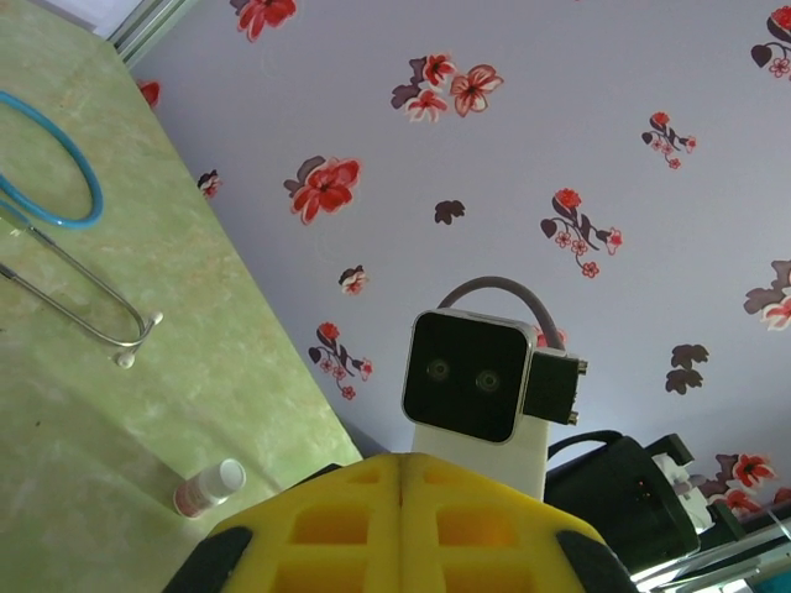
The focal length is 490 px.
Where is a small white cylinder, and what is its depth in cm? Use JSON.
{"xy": [208, 486], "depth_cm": 35.5}
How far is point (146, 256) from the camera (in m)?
0.501
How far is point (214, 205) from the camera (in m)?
0.739
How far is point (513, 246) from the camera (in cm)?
63.5
